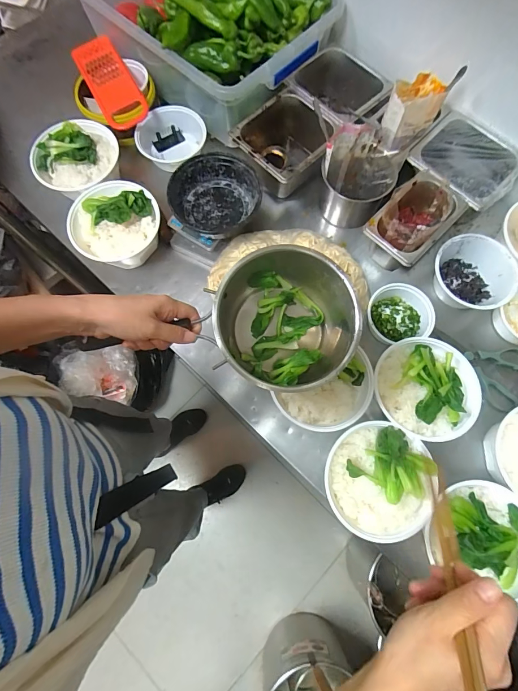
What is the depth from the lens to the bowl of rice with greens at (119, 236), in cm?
66.4
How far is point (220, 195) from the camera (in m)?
0.630
